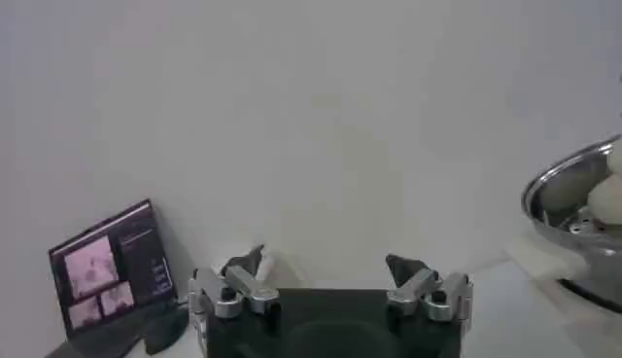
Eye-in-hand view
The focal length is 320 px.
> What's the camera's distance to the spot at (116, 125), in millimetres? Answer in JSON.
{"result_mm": 808}
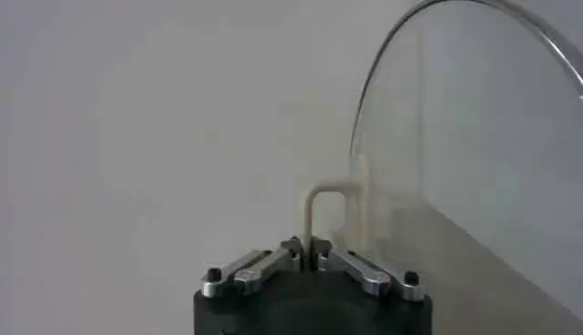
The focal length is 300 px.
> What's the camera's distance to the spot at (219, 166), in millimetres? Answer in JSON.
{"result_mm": 481}
